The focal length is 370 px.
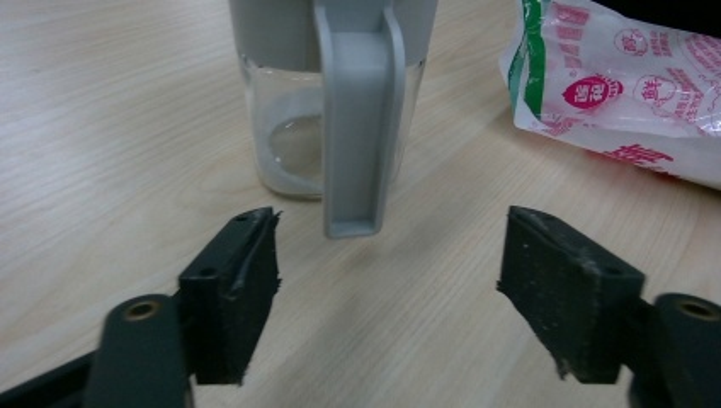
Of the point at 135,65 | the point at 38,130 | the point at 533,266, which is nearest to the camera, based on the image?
the point at 533,266

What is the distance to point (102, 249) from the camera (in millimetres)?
149

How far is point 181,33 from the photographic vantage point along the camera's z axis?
0.274 metres

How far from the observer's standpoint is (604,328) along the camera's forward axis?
0.068 metres

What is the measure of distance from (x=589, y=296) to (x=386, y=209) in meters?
0.114

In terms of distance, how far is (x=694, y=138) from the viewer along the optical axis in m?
0.173

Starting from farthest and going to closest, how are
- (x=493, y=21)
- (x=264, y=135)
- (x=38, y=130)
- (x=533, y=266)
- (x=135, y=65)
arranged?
1. (x=493, y=21)
2. (x=135, y=65)
3. (x=38, y=130)
4. (x=264, y=135)
5. (x=533, y=266)

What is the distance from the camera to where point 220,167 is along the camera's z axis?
0.186 m

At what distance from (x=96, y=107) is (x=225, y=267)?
0.653 ft

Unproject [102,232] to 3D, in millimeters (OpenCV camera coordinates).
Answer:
(-109, 12, 155)

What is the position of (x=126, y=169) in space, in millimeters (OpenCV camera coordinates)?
(-114, -17, 179)

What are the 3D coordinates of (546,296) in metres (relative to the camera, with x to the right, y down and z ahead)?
(0.041, 0.020, 0.081)

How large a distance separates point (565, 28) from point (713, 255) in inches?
5.92

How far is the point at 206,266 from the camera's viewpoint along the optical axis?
69 millimetres

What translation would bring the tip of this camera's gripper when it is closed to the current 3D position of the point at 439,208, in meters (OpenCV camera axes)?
(0.029, -0.005, 0.067)

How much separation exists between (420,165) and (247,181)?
0.090 metres

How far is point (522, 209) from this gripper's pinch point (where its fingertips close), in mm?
38

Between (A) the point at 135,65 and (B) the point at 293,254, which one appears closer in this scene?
(B) the point at 293,254

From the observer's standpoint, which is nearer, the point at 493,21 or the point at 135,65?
the point at 135,65

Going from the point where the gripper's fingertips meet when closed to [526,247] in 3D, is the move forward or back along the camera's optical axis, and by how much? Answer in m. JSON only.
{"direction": "back", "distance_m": 0.025}

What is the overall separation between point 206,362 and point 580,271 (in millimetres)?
73

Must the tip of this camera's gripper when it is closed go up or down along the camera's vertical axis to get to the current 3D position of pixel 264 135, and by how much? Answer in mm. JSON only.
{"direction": "up", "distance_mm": 36}

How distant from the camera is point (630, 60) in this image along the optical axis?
0.714ft

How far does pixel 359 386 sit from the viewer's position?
124 millimetres

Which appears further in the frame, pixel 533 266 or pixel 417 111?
pixel 417 111

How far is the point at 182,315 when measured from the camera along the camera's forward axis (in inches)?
2.60

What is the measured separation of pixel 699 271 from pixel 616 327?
150 millimetres
